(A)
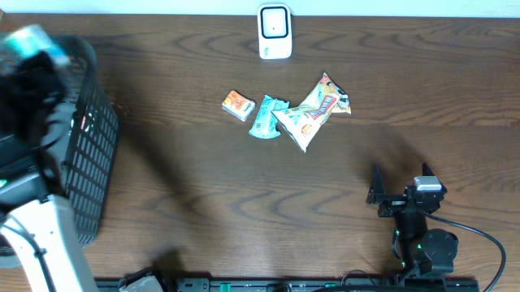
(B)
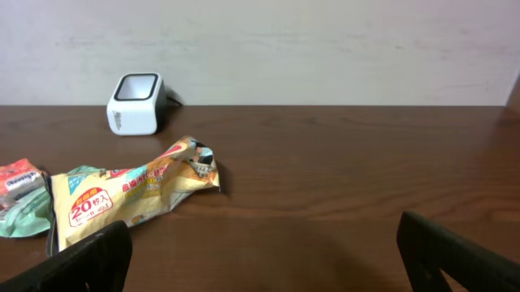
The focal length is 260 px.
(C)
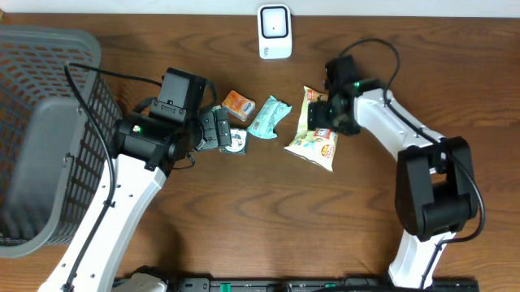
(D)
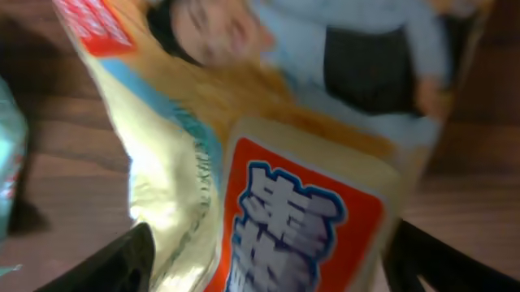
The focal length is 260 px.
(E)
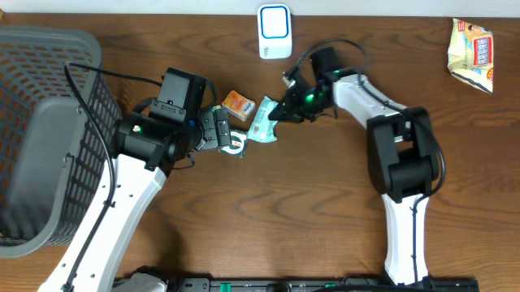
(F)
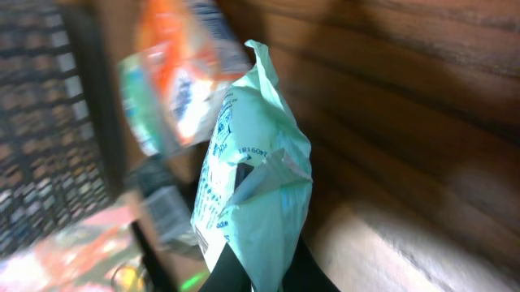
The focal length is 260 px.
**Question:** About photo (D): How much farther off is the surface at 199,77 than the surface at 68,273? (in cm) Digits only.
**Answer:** 4.1

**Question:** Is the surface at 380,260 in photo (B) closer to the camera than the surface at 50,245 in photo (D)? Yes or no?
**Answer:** no

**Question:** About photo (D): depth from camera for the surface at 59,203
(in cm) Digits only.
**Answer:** 13.8

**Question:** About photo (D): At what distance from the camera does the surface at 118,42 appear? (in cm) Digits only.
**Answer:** 10.5

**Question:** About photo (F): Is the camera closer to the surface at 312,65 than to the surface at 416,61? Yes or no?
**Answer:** no

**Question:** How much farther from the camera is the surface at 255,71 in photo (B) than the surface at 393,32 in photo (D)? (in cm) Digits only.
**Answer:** 48.1

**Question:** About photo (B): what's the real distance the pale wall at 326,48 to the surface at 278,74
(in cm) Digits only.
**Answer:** 11.0

